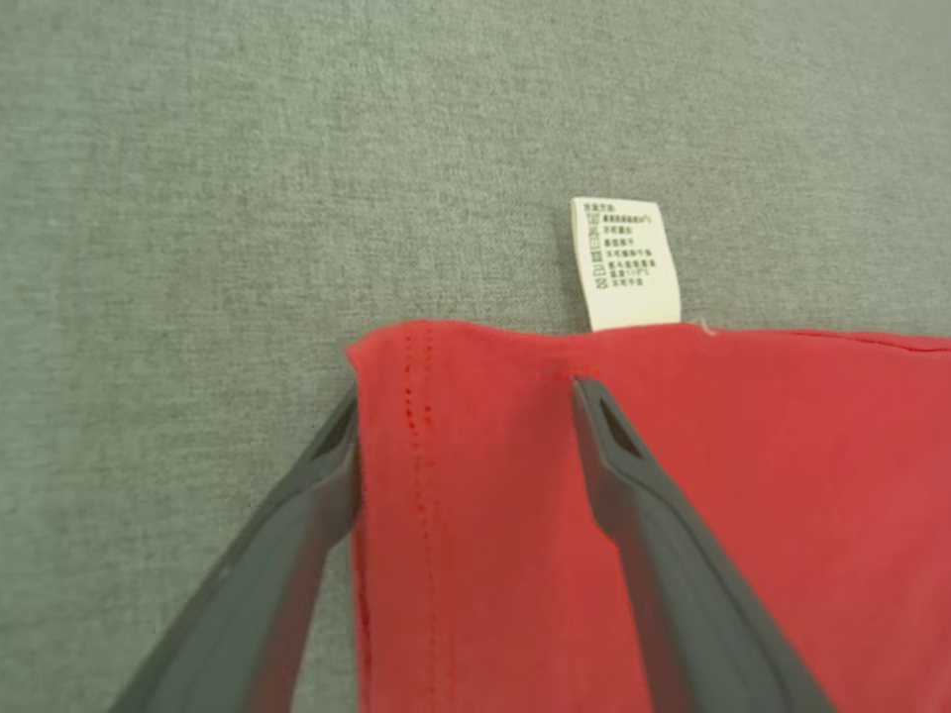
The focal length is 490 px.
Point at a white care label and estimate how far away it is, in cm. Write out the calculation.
Location: (627, 262)
Endpoints: (619, 199), (632, 325)
Size in pixels = √((632 − 619)² + (325 − 199)²) = 127 px
True size ≈ 3.1 cm
Depth = focal length × true size ÷ size in pixels = 490 × 3.1 ÷ 127 = 12.0 cm
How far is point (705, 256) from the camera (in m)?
0.126
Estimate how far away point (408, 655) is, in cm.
8.9
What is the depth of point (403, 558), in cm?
9.1
